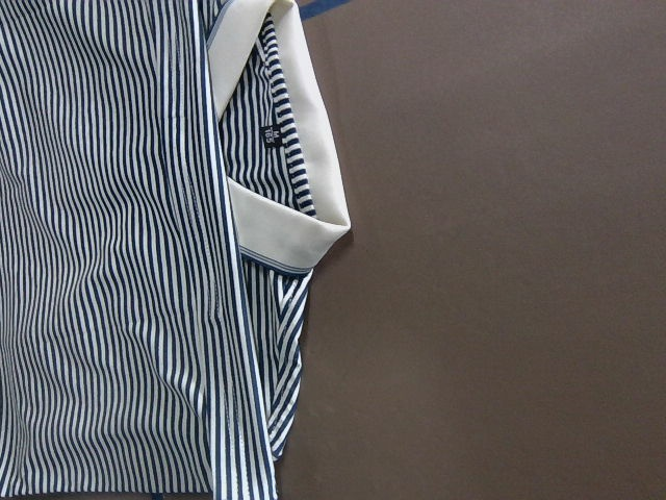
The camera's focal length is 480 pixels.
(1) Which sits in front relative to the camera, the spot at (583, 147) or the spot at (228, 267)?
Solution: The spot at (583, 147)
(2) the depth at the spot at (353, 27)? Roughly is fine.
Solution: 12 in
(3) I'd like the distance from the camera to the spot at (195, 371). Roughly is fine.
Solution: 13 in
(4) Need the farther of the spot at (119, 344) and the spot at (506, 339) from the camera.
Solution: The spot at (119, 344)
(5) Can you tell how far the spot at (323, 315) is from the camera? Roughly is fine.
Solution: 12 in
